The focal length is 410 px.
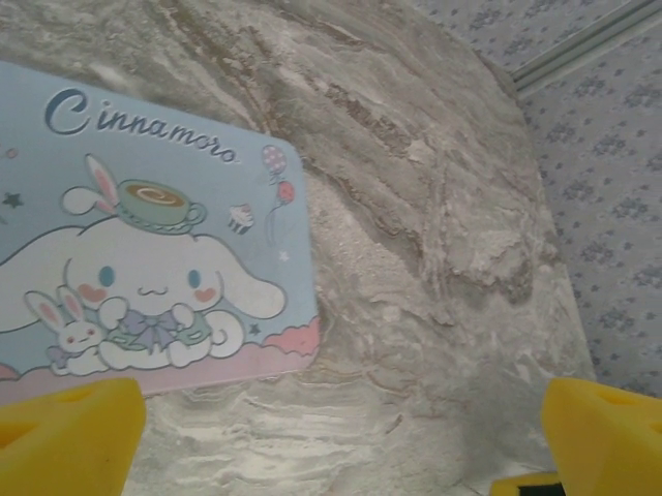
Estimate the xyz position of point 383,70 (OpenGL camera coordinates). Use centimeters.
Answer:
(5.5, 20.6, -46.8)

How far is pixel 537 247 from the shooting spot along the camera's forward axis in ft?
2.011

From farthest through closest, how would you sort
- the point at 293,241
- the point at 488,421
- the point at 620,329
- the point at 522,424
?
the point at 620,329 → the point at 522,424 → the point at 488,421 → the point at 293,241

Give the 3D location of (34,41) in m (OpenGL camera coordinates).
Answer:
(-0.174, 0.120, -0.232)

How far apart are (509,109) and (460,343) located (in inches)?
18.39

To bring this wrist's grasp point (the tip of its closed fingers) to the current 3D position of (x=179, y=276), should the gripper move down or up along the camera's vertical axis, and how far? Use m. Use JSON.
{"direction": "up", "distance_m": 0.023}

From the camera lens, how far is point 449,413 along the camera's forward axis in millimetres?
380

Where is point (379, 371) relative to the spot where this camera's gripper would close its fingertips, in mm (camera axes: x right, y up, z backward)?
(34, -67, -245)

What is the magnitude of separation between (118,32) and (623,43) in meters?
0.785

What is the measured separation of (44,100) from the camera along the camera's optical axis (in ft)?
0.518

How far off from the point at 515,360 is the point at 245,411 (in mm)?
357

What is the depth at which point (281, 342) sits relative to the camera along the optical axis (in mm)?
199

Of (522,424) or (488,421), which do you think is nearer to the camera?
(488,421)

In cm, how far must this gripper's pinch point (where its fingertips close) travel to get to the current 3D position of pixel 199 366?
9.9

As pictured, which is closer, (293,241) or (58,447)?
(58,447)

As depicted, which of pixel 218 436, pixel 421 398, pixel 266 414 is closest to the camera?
pixel 218 436

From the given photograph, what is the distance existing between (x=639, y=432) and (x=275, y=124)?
0.319m

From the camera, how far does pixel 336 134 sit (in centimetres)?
38.3

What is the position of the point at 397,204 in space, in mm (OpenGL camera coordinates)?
(63, 46, -415)

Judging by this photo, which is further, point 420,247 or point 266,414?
point 420,247

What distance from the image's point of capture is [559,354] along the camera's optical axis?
565mm

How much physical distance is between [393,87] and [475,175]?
16.8 centimetres

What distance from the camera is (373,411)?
322mm

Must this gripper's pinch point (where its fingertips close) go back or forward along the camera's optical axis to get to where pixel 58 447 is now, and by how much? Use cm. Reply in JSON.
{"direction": "back", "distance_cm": 2.5}

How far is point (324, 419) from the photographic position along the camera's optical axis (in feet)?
0.954

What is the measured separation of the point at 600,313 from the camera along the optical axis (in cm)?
68.2

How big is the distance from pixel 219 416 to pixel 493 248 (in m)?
0.405
